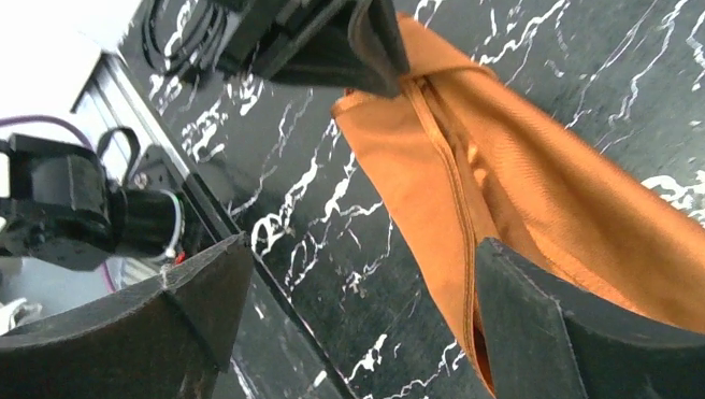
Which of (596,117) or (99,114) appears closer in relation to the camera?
(596,117)

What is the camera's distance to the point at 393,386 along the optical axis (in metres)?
0.286

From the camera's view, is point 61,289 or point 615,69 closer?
point 615,69

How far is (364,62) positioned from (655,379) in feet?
0.618

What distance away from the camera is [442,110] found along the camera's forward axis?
27.9cm

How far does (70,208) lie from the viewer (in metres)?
0.338

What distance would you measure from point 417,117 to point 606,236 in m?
0.125

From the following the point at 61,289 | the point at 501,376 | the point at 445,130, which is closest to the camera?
the point at 501,376

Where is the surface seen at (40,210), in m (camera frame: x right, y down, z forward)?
(-0.208, 0.007, 0.323)

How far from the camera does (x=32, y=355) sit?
5.9cm

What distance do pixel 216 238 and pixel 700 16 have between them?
1.212ft

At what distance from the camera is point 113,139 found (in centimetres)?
55.7

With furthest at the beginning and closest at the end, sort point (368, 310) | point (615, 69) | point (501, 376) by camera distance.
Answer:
point (368, 310) → point (615, 69) → point (501, 376)

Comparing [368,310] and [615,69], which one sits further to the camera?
[368,310]

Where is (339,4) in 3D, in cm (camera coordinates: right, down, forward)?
(-0.5, -7.0, 16.7)

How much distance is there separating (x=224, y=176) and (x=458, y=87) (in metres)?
0.233

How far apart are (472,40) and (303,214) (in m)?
0.171

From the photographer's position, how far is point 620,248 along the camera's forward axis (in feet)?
0.704

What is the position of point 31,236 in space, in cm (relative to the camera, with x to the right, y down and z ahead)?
(-21.9, 2.5, 33.2)

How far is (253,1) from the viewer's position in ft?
0.559

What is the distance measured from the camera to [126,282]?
0.490 m

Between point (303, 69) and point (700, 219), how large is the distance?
7.98 inches

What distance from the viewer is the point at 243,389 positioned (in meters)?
0.360
